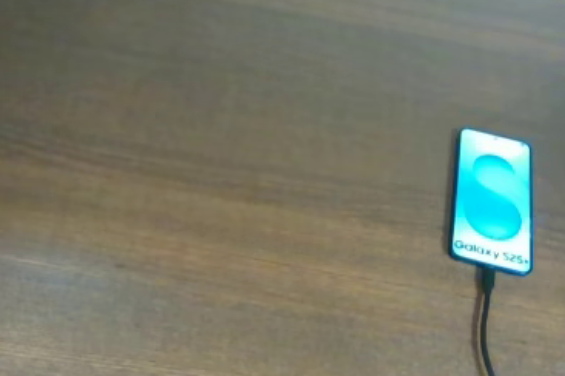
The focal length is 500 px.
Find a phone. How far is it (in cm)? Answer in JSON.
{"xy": [491, 242], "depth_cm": 45.7}
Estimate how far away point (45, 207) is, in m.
0.436
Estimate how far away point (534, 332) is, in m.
0.431
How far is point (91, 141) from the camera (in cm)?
47.2
